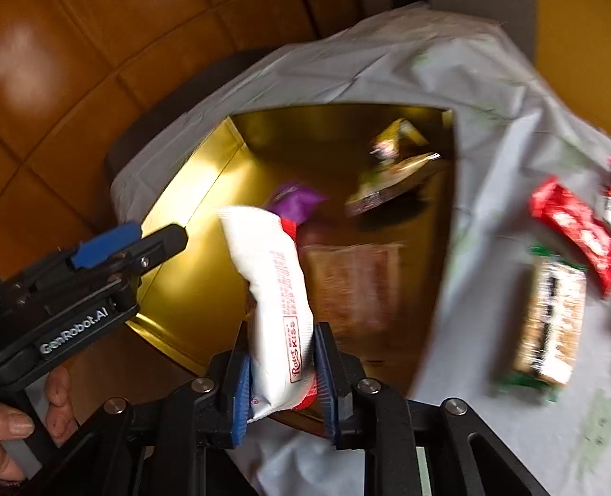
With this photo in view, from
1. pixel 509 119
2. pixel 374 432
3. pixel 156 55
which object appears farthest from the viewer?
pixel 156 55

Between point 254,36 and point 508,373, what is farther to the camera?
point 254,36

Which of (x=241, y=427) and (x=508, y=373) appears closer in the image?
(x=241, y=427)

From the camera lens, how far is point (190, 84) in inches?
27.21

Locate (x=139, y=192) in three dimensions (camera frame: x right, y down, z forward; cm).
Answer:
(-27.0, -9.4, 41.6)

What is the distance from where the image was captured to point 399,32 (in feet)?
1.602

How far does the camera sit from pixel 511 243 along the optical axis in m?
0.195

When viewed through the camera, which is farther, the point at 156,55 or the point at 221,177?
the point at 156,55

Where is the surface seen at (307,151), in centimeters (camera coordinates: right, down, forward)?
(0.4, -11.2, 32.4)

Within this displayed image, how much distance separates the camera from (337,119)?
0.295 meters

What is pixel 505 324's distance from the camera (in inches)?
6.51

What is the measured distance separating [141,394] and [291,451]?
0.905m

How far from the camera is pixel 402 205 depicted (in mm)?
245

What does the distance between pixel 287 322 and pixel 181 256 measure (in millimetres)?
230

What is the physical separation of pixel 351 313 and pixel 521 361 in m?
0.120

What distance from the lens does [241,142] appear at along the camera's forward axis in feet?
1.213

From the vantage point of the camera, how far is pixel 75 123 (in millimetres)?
585

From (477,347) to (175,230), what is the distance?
0.209m

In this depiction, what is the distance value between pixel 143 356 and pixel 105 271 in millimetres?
974

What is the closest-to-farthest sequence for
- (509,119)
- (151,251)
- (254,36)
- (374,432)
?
(374,432), (151,251), (509,119), (254,36)

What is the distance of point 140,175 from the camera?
44.8 centimetres

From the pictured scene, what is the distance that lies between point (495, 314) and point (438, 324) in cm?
4.5

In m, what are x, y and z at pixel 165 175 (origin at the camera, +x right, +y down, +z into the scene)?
(-0.220, -0.117, 0.413)
